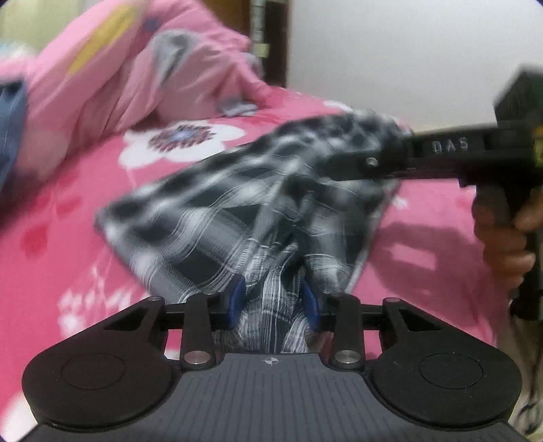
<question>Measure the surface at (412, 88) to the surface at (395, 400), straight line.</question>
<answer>Approx. 157.2cm.</answer>
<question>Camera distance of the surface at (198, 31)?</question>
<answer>Approx. 54.0cm.</answer>
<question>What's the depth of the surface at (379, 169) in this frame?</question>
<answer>Approx. 14.2cm.</answer>
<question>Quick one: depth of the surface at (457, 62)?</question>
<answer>Approx. 85.0cm.</answer>
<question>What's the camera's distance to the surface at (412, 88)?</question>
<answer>Approx. 114.2cm.</answer>
